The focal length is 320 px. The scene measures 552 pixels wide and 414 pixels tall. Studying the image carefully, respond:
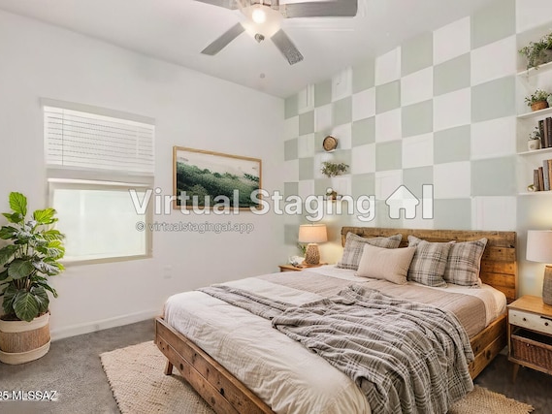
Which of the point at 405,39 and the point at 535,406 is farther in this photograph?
the point at 405,39

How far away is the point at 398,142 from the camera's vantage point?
3596 millimetres

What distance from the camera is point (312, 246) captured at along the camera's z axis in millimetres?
4255

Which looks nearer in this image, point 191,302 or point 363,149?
point 191,302

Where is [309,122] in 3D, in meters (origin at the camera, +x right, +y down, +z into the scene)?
(0.50, -1.23, 4.69)

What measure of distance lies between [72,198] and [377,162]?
335cm

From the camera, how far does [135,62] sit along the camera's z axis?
369cm

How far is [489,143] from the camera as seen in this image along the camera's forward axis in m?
2.87

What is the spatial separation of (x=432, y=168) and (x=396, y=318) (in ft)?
6.57

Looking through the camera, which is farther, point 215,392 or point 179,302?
point 179,302

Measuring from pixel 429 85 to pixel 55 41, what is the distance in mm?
3769

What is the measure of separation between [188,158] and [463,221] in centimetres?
317

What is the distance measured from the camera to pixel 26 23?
10.1 ft

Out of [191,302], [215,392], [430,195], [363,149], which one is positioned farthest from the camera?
[363,149]

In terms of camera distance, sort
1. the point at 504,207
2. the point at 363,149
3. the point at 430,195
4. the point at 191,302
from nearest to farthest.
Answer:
the point at 191,302 → the point at 504,207 → the point at 430,195 → the point at 363,149

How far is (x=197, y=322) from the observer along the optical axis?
6.74 feet

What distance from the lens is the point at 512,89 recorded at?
273 cm

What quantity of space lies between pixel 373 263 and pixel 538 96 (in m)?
1.92

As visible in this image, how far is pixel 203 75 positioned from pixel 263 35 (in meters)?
1.97

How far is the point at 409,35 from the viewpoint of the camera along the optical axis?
3.37 m

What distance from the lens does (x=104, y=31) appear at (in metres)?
3.30

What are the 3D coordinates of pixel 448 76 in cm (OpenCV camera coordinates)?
(171, -130, 316)

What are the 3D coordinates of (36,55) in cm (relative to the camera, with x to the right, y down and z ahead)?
(-227, -144, 312)
